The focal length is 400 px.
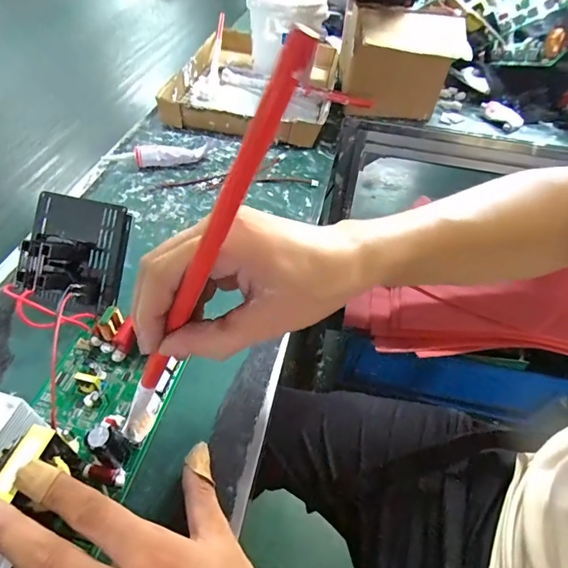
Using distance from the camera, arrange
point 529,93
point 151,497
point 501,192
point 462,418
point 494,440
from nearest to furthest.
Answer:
point 151,497 → point 501,192 → point 494,440 → point 462,418 → point 529,93

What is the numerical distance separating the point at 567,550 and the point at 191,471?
0.849 feet

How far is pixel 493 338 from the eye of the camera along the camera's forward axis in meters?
0.847

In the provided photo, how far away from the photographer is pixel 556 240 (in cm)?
29.2

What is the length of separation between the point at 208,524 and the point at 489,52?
32.44 inches

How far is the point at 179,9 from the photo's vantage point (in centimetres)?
138.5

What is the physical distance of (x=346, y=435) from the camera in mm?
485

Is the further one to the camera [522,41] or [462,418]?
[522,41]

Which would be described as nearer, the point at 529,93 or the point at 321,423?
the point at 321,423

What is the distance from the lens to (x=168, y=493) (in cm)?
27.5

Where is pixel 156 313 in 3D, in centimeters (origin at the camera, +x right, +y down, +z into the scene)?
(-6.2, 1.4, 19.4)

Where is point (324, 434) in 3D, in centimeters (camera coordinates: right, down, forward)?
(4.9, 18.6, 49.3)

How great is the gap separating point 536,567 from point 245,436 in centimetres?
22.4

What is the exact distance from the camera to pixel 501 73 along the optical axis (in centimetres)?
68.5

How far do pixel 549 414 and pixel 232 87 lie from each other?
1.061 m

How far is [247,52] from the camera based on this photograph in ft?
2.572

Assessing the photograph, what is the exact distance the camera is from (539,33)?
67.6 centimetres

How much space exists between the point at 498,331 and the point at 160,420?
30.91 inches

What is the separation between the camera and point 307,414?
514mm

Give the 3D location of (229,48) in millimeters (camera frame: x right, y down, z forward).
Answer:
(-108, -470, 800)

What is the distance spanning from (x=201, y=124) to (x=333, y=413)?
1.442 feet

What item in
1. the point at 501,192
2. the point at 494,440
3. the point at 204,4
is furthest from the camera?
the point at 204,4

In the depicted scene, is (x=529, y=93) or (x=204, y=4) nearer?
(x=529, y=93)
